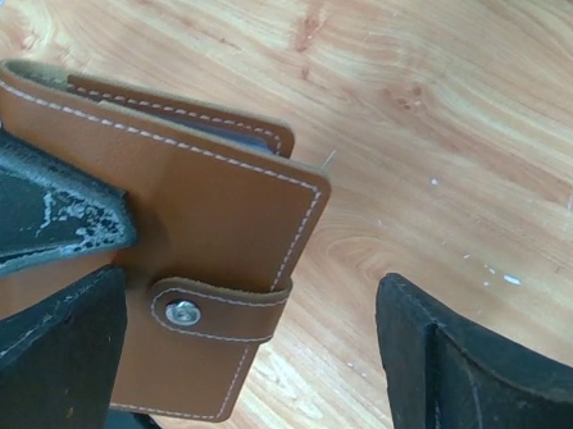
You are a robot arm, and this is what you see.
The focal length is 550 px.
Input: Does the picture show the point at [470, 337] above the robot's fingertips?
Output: no
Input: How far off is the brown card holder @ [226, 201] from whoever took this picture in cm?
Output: 13.4 centimeters
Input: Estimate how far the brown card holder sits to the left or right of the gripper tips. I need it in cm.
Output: left by 0.5 centimeters
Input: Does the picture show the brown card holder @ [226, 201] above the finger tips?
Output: yes
